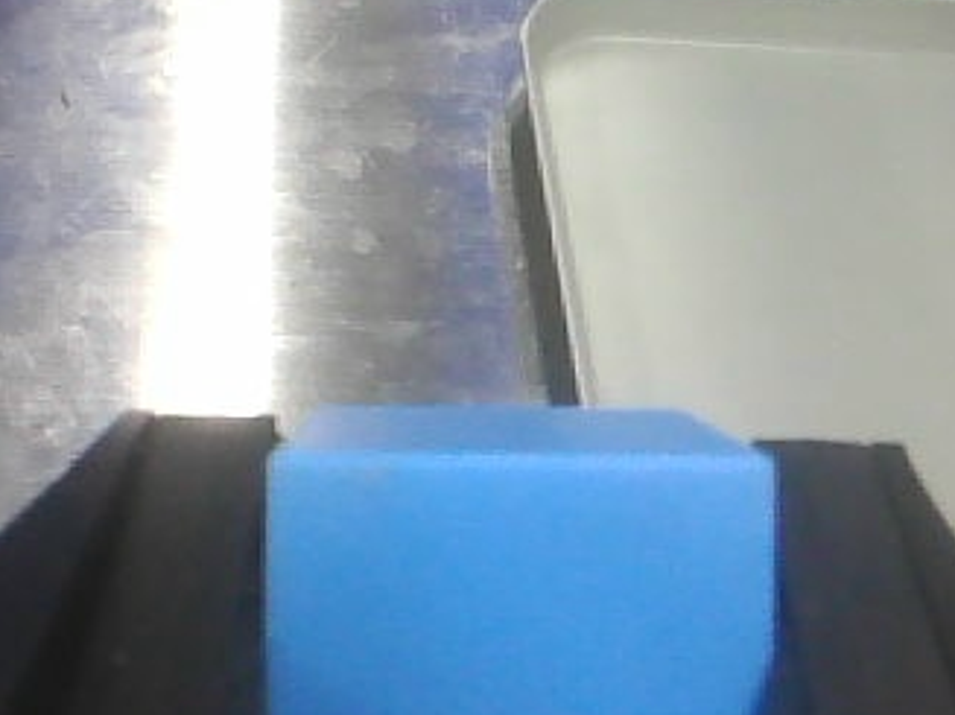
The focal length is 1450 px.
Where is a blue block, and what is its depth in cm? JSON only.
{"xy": [524, 696], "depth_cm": 9.2}
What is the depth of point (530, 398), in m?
0.327
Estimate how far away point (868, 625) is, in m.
0.090
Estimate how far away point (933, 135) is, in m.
0.399
